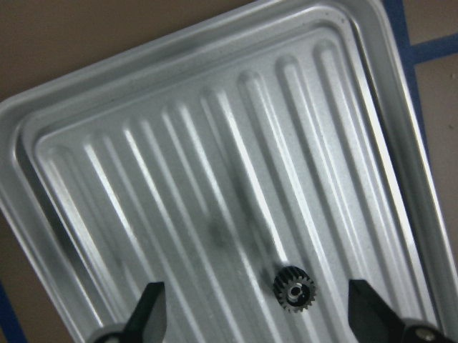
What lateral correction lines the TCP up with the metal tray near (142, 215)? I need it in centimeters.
left by 5.8 cm
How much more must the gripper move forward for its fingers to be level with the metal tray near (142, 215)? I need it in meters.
~0.021 m
